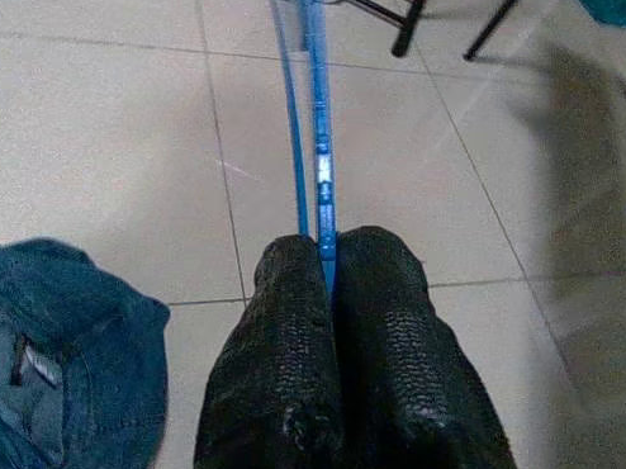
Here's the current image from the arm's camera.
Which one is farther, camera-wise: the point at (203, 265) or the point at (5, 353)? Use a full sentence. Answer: Ranking the point at (203, 265) and the point at (5, 353) by depth, the farther comes out as the point at (203, 265).
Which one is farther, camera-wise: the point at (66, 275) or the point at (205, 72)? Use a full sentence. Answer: Ranking the point at (66, 275) and the point at (205, 72) by depth, the farther comes out as the point at (205, 72).
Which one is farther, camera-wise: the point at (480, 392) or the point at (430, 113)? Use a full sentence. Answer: Ranking the point at (480, 392) and the point at (430, 113) by depth, the farther comes out as the point at (430, 113).
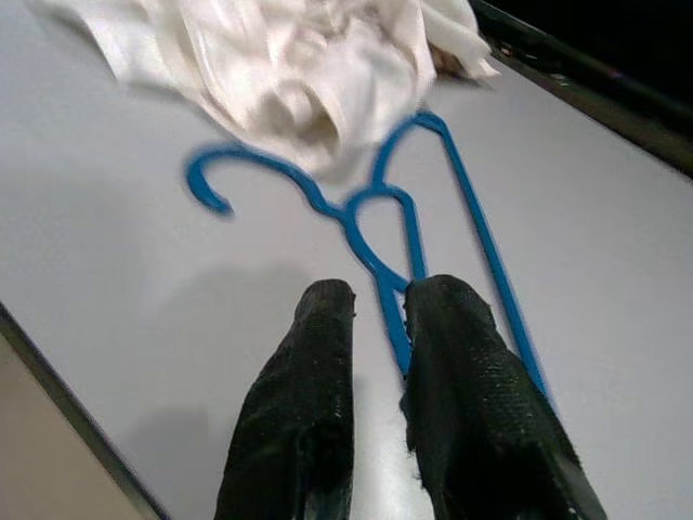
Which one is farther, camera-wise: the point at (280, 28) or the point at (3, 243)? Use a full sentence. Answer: Ranking the point at (280, 28) and the point at (3, 243) by depth, the farther comes out as the point at (280, 28).
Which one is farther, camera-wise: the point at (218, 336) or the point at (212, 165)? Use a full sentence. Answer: Ranking the point at (218, 336) and the point at (212, 165) by depth, the farther comes out as the point at (212, 165).
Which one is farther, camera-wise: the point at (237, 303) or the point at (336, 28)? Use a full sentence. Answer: Ranking the point at (237, 303) and the point at (336, 28) by depth, the farther comes out as the point at (336, 28).
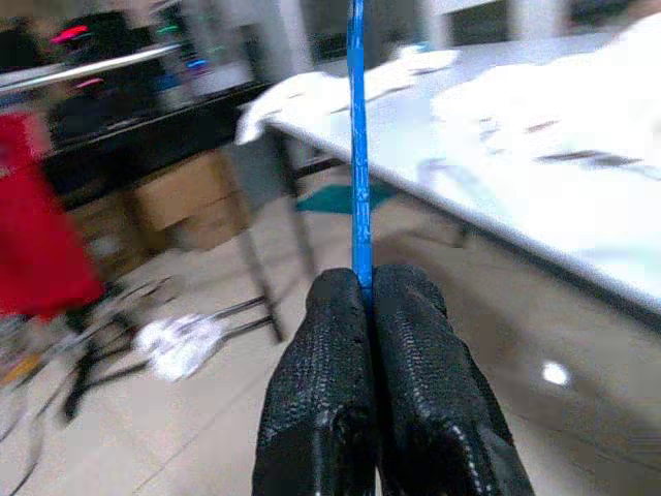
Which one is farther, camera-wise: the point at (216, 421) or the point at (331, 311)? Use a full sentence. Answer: Ranking the point at (216, 421) and the point at (331, 311) by depth, the farther comes out as the point at (216, 421).
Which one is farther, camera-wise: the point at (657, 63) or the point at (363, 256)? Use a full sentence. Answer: Ranking the point at (657, 63) and the point at (363, 256) by depth, the farther comes out as the point at (657, 63).
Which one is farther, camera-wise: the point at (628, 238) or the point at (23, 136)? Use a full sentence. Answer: Ranking the point at (628, 238) and the point at (23, 136) by depth, the farther comes out as the point at (23, 136).
